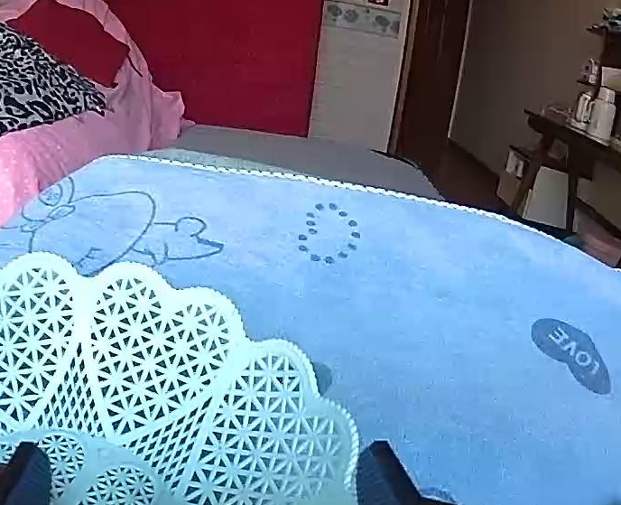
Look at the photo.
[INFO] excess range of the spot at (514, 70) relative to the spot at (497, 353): 151.6 in
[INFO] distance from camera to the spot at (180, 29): 124.5 in
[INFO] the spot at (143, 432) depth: 8.7 in
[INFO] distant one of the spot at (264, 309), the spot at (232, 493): The spot at (264, 309)
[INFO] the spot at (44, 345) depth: 8.8 in
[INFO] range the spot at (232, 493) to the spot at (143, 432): 2.0 in
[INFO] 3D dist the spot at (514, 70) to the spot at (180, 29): 105.0 in
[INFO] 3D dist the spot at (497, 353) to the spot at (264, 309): 6.2 in
